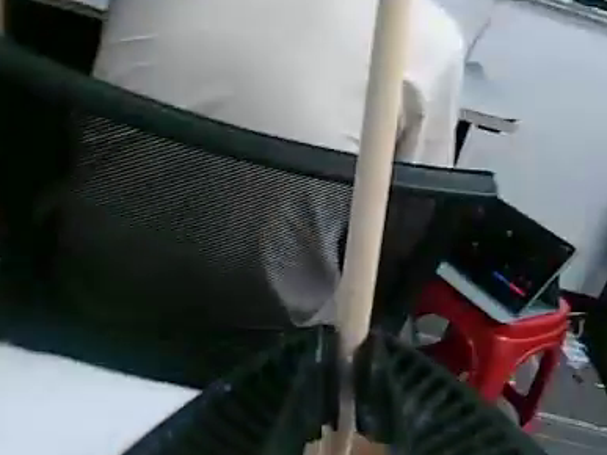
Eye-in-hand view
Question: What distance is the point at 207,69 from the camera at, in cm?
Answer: 72 centimetres

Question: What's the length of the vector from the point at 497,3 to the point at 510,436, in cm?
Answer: 206 centimetres

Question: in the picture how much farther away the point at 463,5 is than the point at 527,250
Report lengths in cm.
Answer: 61 centimetres

